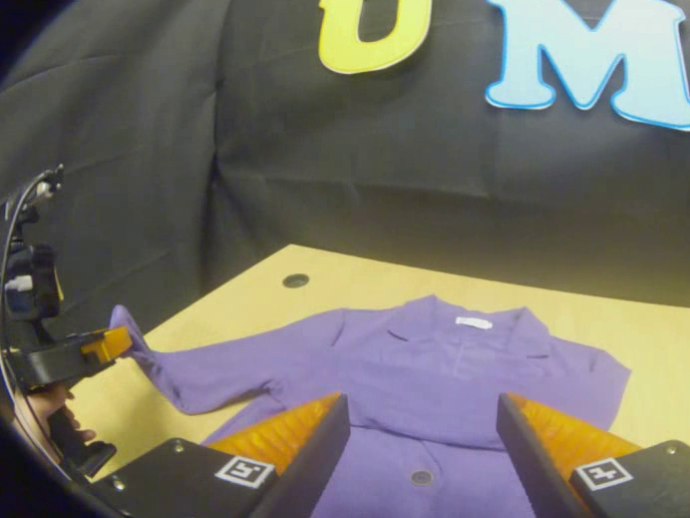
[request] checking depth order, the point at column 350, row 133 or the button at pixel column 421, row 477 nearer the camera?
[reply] The button at pixel column 421, row 477.
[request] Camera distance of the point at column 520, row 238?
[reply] ~0.489 metres.
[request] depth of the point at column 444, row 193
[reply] ~0.548 metres.
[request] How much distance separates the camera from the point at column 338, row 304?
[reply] ~0.551 metres.
